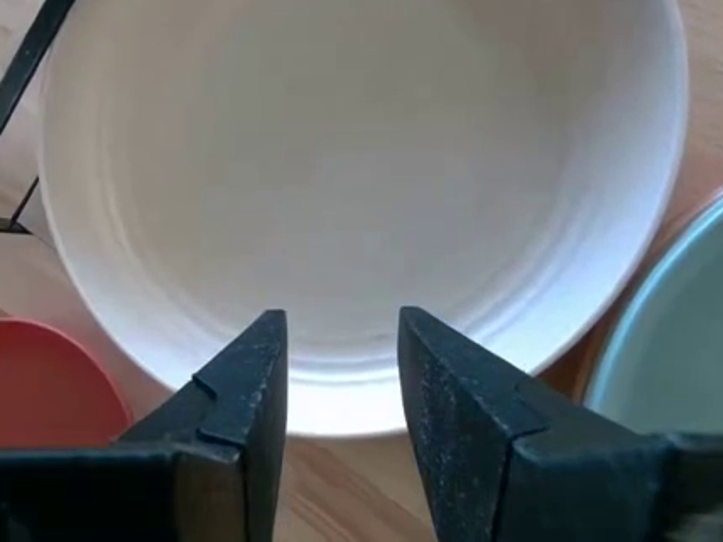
Input: How far is the orange plate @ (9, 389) displaced sideways from the gripper fingers? Report lengths in inches.
Output: left: 8.4
Input: in gripper-cam coordinates, is the orange plate an up move or a down move?
Output: down
Input: how far ahead along the gripper direction is the orange plate
Report lengths in inches. Just the number.
Output: 9.1
